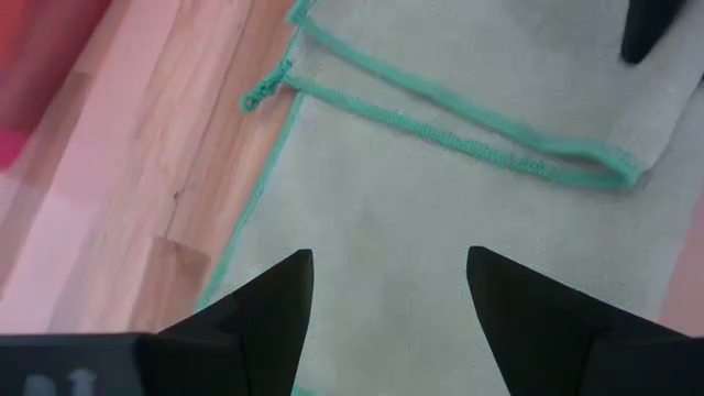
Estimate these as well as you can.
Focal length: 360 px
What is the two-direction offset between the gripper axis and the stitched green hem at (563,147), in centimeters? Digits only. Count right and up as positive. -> [7.7, 2.6]
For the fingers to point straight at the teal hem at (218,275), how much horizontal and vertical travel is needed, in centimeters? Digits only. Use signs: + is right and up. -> [-7.9, -4.1]
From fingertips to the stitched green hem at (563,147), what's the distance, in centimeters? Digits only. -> 9.5
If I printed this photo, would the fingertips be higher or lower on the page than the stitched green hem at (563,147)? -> lower
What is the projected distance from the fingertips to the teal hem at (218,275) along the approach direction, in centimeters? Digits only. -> 5.9
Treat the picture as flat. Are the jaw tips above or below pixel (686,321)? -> above
